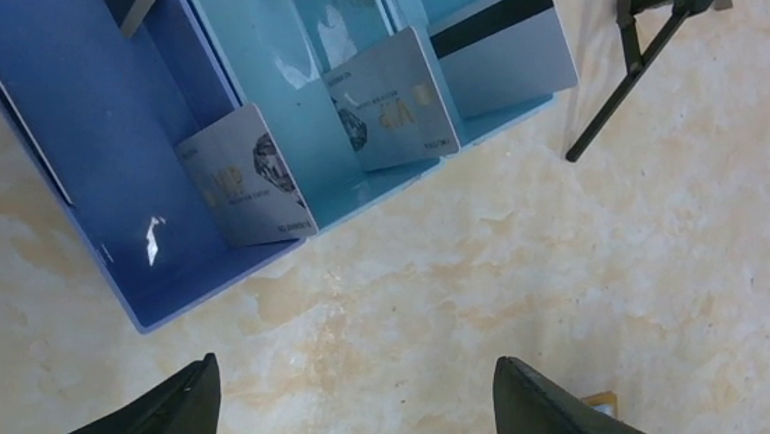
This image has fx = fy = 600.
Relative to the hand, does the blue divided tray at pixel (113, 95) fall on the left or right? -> The blue divided tray at pixel (113, 95)? left.
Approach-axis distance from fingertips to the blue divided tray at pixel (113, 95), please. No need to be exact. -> Close to 16cm.
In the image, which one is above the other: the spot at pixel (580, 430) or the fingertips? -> The fingertips appear above the spot at pixel (580, 430) in the image.
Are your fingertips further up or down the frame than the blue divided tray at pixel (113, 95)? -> The fingertips are further down in the frame.
